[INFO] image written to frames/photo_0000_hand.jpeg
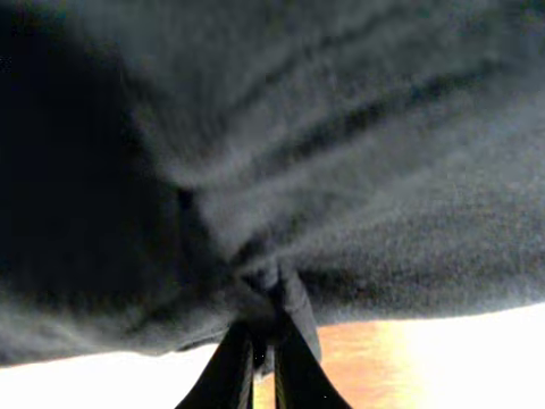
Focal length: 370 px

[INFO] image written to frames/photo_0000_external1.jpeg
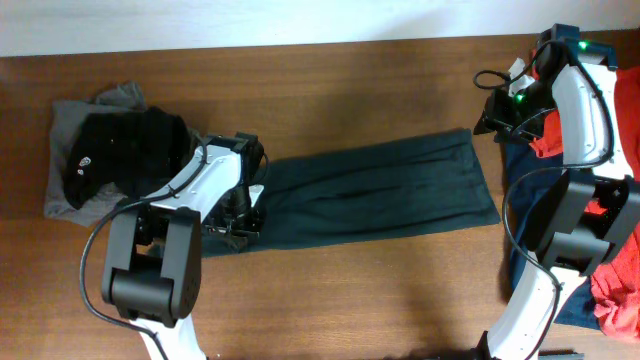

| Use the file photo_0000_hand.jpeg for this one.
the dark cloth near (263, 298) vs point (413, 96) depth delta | 3 cm |
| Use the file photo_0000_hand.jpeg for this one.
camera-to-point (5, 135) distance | 9 cm |
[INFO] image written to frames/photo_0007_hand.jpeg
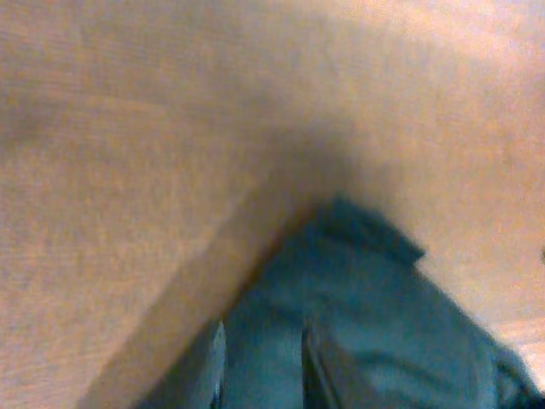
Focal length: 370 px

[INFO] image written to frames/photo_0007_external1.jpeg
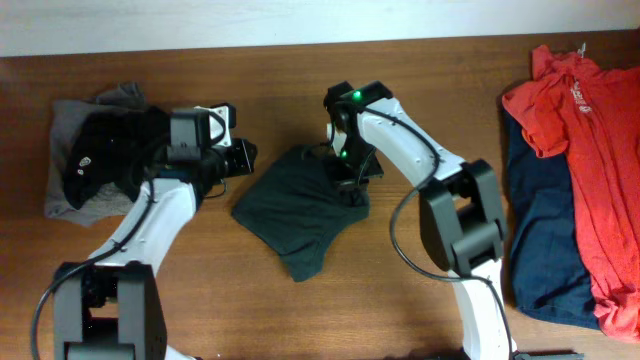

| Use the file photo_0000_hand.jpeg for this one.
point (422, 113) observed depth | 9 cm |
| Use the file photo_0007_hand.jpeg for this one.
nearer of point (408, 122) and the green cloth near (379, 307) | the green cloth near (379, 307) |
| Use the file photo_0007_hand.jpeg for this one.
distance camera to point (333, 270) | 23 cm |
